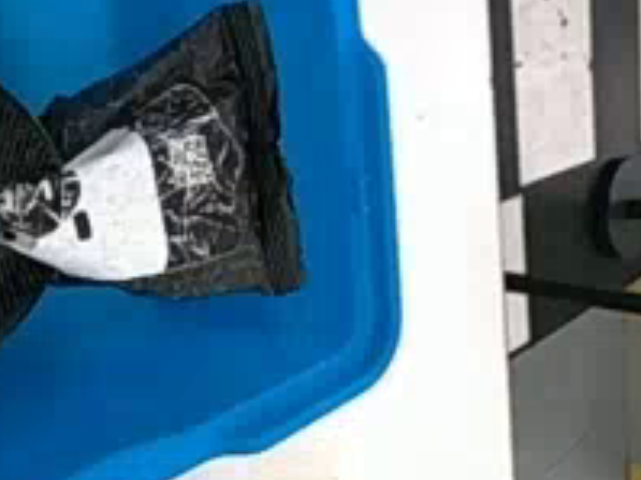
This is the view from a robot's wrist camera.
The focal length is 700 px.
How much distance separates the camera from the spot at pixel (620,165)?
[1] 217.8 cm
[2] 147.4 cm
1
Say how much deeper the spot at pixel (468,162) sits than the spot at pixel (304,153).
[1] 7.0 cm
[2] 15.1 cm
2
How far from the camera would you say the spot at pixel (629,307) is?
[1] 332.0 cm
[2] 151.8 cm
2
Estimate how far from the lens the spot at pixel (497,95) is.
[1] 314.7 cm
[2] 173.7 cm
2
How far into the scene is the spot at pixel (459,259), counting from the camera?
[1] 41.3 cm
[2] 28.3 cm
1
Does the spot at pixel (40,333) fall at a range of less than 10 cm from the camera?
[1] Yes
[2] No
2
